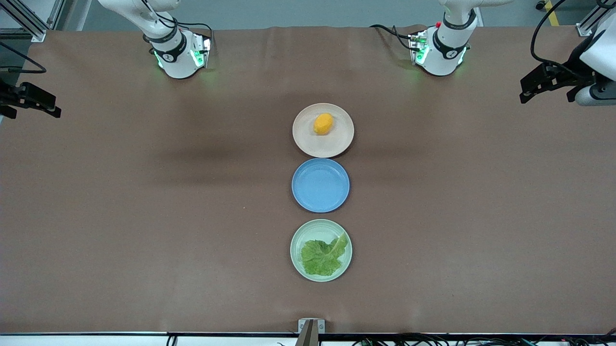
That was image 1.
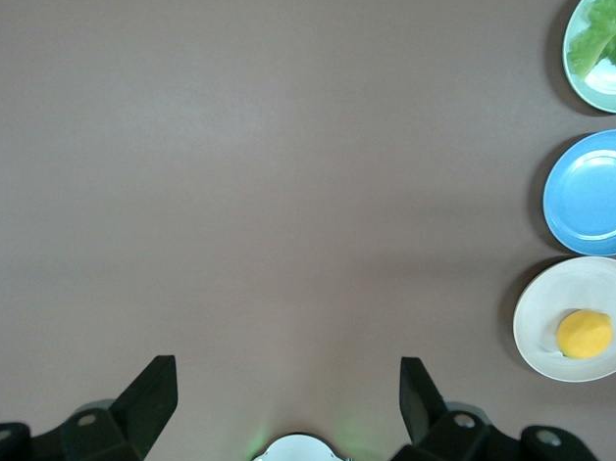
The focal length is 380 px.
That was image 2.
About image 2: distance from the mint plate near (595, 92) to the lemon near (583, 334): 14.9 inches.
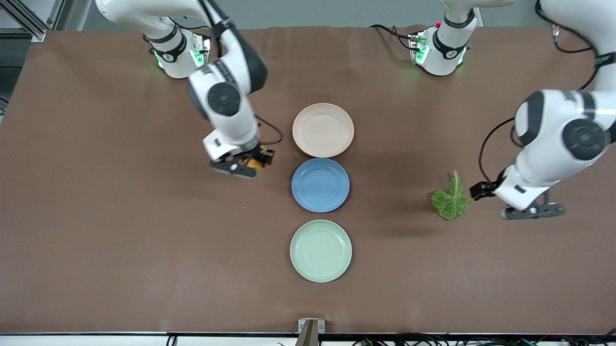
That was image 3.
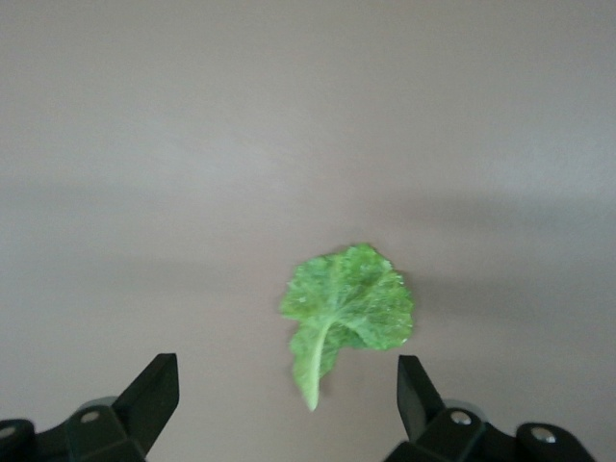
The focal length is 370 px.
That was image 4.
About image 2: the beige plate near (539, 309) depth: 25.0 inches.
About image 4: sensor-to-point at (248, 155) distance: 14.7 inches.
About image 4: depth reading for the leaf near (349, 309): 14.6 inches.
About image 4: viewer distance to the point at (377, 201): 14.4 inches.
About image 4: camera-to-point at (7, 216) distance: 16.3 inches.
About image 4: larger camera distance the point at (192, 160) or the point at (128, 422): The point at (192, 160).
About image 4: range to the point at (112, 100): 15.0 inches.
